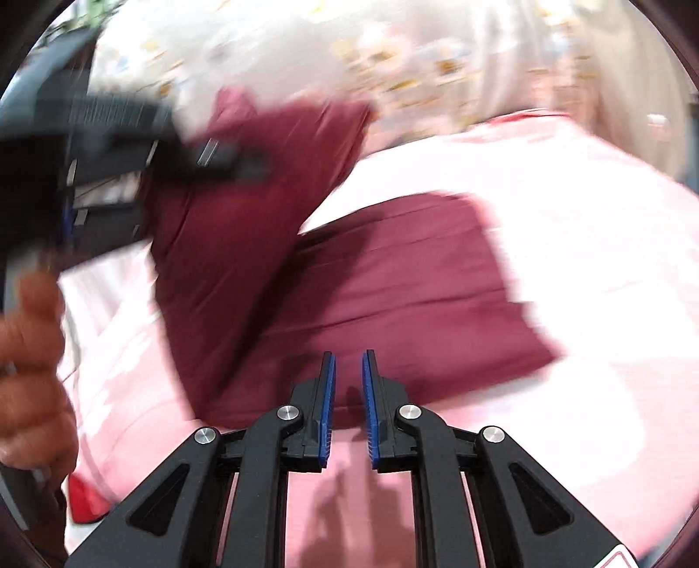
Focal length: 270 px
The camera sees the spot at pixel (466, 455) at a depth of 6.1cm.
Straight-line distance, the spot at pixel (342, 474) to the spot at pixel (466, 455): 10.5cm.
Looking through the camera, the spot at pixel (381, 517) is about 10.7cm away.
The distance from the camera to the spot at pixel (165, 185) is 9.5cm.
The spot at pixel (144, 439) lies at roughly 20.7cm from the camera.
